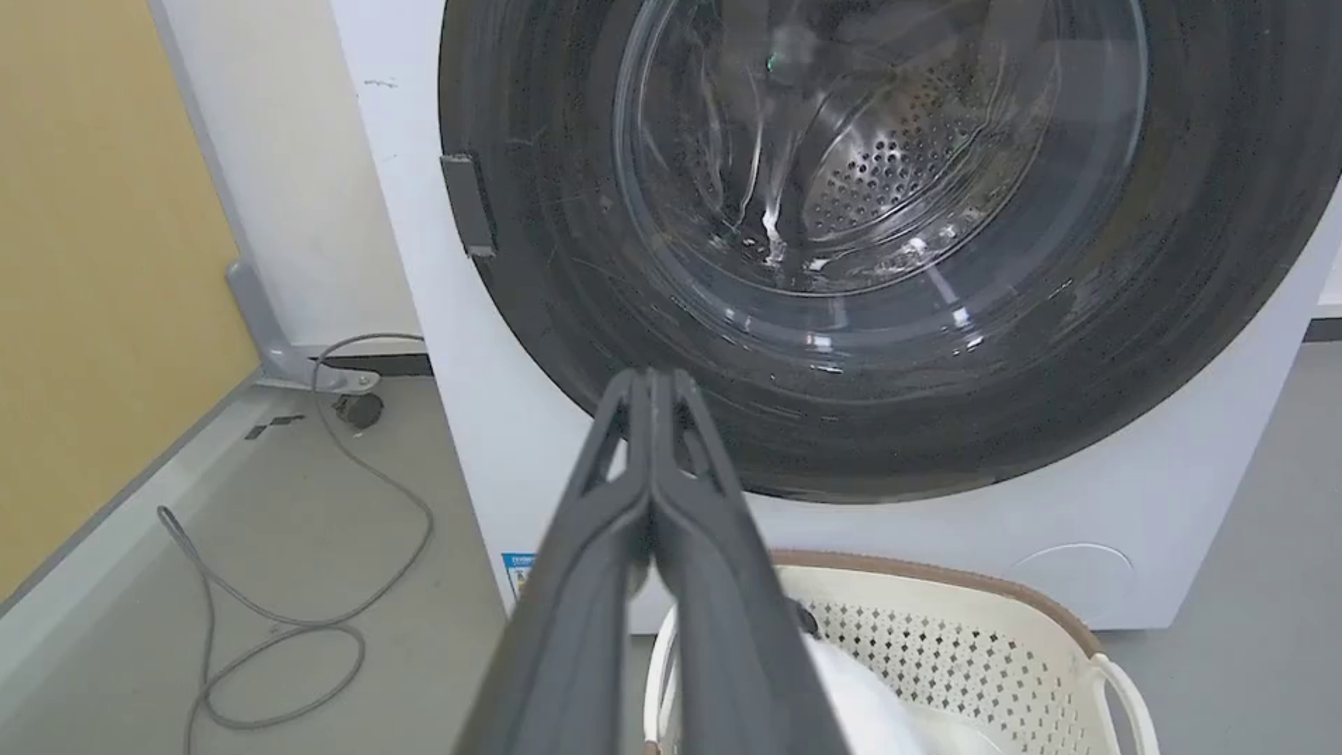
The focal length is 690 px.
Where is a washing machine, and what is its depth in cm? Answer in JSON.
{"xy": [870, 137], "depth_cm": 44.7}
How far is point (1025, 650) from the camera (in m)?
0.518
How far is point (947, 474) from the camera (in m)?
0.479
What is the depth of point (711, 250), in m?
0.482
